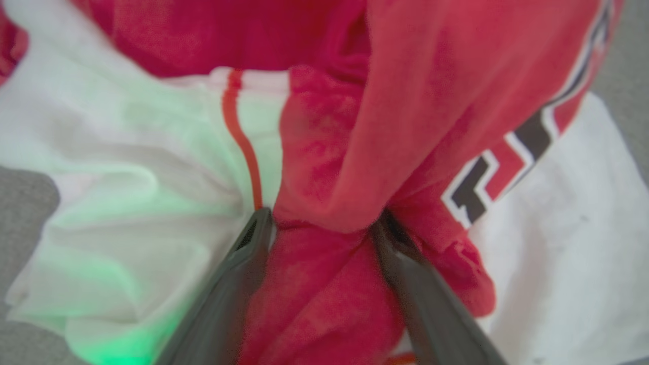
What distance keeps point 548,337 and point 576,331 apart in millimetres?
13

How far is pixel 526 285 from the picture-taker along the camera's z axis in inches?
3.92

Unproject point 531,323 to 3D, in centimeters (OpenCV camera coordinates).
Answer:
(8.5, 6.0, 9.7)

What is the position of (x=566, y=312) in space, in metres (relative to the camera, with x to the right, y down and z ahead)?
(0.101, 0.056, 0.097)

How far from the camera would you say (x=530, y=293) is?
99mm

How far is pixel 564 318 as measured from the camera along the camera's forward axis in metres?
0.10

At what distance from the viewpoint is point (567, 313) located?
3.82 inches

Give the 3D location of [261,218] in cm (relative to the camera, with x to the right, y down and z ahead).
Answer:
(-2.3, 1.6, 9.4)

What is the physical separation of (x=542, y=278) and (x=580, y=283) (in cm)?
1.6

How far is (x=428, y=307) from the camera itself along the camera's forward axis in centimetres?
6.3

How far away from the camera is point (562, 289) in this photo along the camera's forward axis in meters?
0.10

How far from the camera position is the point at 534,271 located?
0.333ft

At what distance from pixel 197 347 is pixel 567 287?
138 mm

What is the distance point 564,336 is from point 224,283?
13.4 centimetres

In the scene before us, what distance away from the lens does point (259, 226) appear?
0.294 ft

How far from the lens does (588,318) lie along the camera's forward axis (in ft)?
0.32
